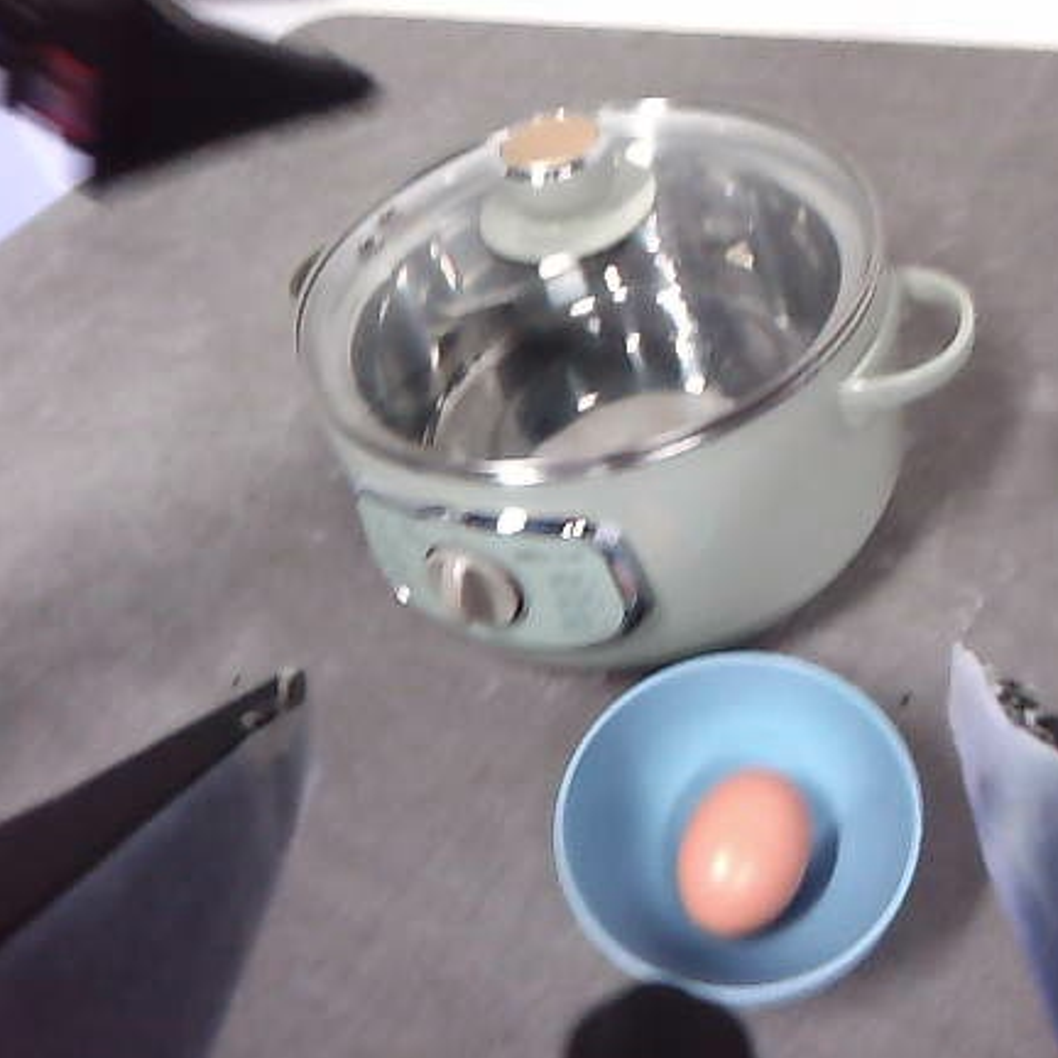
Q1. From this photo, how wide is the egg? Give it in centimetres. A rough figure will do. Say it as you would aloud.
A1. four centimetres

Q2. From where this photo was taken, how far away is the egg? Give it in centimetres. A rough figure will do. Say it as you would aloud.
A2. thirty-seven centimetres

